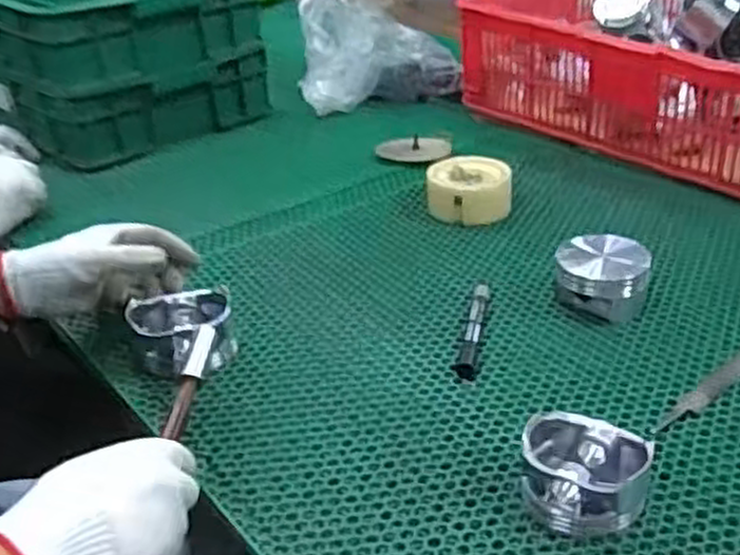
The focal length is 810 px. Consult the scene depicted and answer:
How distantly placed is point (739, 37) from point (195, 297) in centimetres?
75.4

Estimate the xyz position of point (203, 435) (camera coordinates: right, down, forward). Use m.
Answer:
(-0.129, 0.126, 0.639)

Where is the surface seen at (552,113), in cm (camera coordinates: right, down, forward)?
(25.1, -21.7, 111.9)

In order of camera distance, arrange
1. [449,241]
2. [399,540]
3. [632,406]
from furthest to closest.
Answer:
[449,241] → [632,406] → [399,540]

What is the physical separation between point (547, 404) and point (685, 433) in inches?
4.38

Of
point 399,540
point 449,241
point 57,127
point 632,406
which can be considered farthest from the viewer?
point 57,127

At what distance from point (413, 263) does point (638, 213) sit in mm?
278

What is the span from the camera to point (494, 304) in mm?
760

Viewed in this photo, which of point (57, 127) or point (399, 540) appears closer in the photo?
point (399, 540)

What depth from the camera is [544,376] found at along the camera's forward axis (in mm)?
666

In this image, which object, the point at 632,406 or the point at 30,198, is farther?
the point at 30,198

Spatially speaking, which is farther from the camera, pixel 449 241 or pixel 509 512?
pixel 449 241

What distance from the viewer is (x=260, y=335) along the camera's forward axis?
0.756 metres

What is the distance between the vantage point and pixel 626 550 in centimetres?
49.5

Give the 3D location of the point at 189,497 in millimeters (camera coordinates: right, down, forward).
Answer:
(-117, 145, 525)

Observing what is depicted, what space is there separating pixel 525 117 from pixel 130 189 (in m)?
0.535

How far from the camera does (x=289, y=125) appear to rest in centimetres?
124.8

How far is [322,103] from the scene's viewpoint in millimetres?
1246

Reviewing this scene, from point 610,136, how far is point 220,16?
548 mm

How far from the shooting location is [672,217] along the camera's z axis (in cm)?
91.2

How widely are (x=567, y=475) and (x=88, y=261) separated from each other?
0.450 meters

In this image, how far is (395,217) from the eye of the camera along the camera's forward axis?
0.950 metres

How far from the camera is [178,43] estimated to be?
1.134 meters
